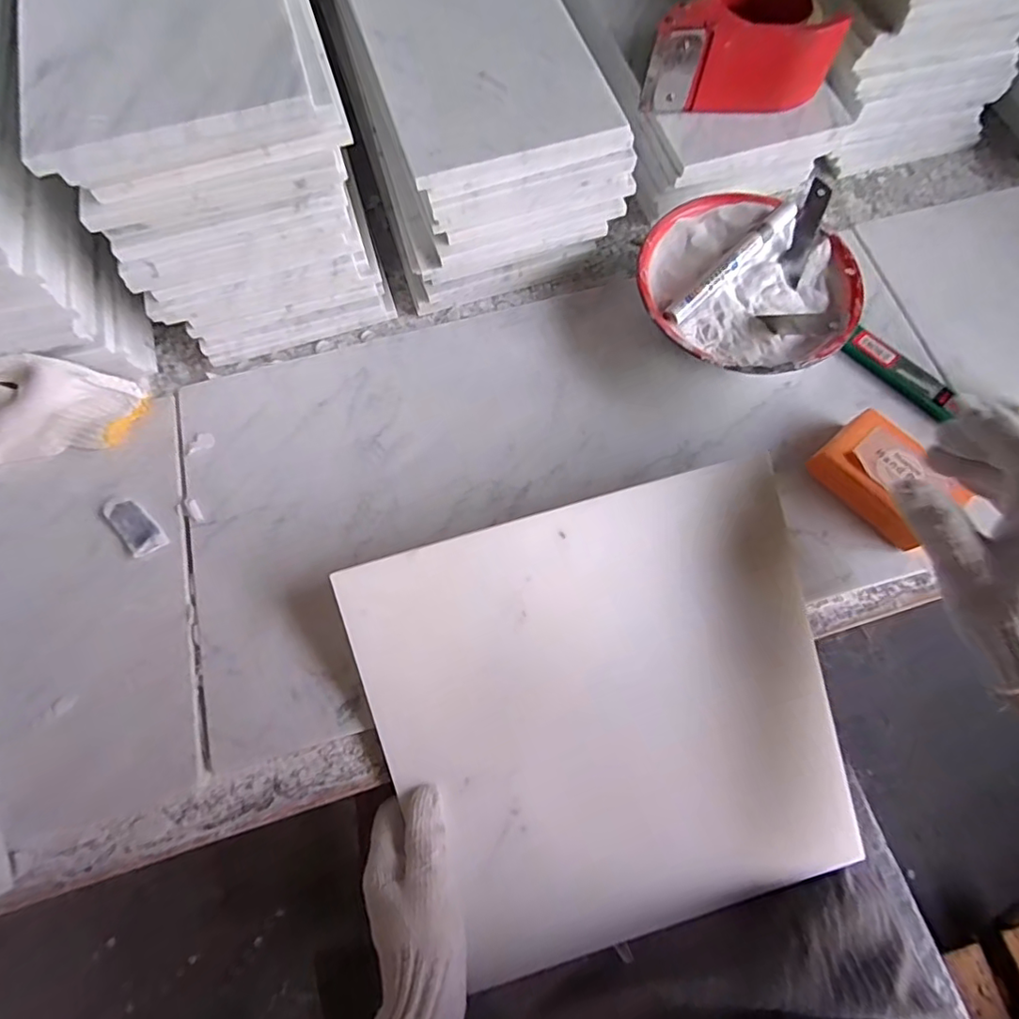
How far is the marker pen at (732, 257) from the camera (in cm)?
42.8
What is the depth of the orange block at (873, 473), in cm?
39.8
